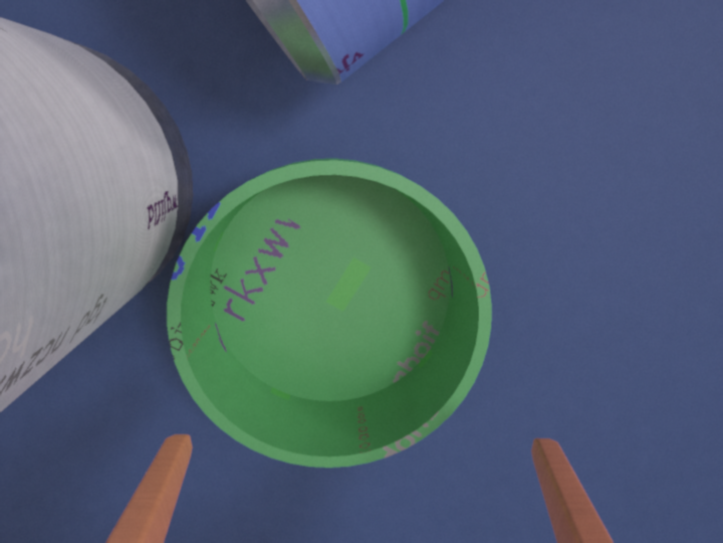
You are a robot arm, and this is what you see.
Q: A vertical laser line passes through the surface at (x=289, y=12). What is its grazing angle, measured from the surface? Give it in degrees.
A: Approx. 30 deg.
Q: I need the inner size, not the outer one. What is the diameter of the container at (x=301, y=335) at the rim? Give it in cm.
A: Approx. 6.4 centimetres.
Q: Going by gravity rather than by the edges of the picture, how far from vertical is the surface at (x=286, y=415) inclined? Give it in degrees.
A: Approx. 3 deg.
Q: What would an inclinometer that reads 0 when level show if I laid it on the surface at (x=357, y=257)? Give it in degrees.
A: Approx. 0 deg.
